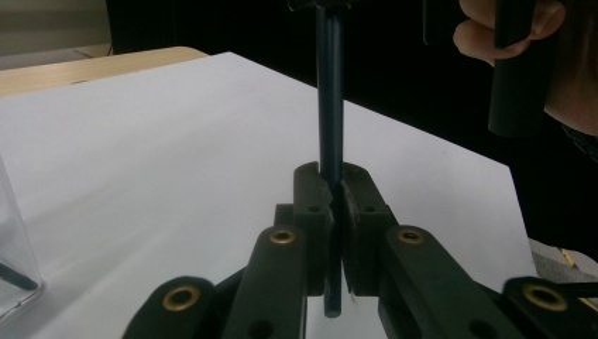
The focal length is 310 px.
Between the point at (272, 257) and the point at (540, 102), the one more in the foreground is the point at (272, 257).
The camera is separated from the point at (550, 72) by 18.2 cm.
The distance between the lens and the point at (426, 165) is 38.7 cm.
